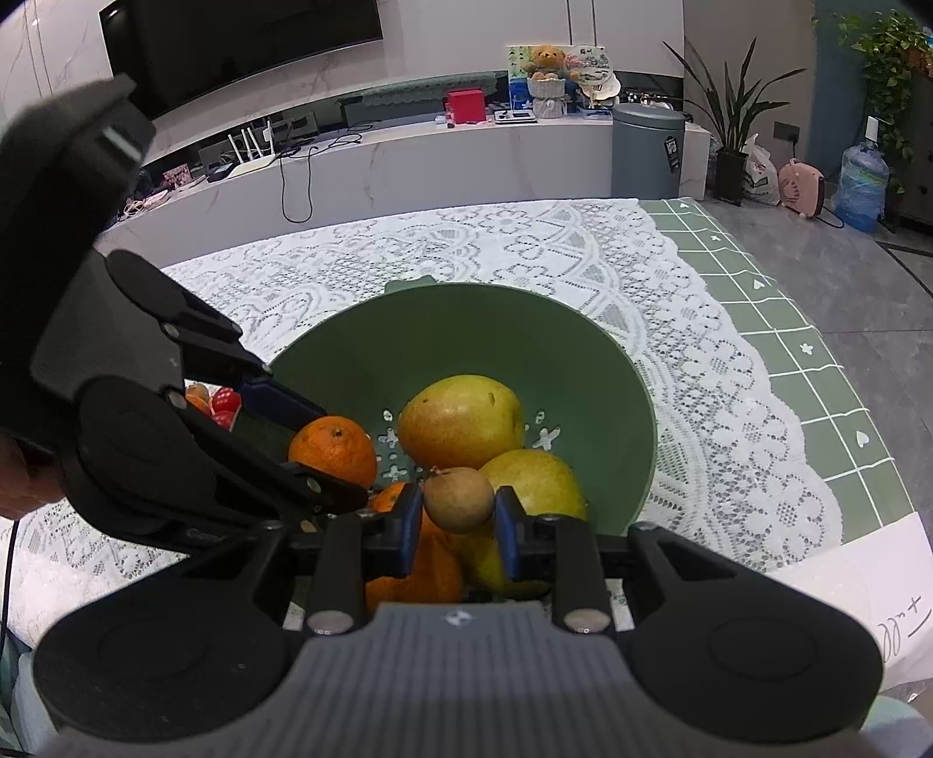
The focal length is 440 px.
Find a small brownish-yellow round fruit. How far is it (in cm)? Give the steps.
Position in the image: (458, 495)
Opposite edges: (458, 467), (458, 533)
Size in the image = 533 - 467 = 66 px
True size ~ 2.2 cm
Distance from the camera = focal length * true size / size in the image = 440 * 2.2 / 66 = 14.7 cm
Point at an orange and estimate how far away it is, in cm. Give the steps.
Position in the image: (335, 446)
Opposite edges: (298, 432), (375, 460)
Size in the image = sqrt((375 - 298)**2 + (460 - 432)**2) = 82 px
True size ~ 4.0 cm
Distance from the camera = focal length * true size / size in the image = 440 * 4.0 / 82 = 21.5 cm
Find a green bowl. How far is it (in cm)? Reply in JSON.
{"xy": [364, 361], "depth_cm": 26.4}
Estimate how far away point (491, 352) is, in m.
0.27
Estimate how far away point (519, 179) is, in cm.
144.5
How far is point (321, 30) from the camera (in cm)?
112.1
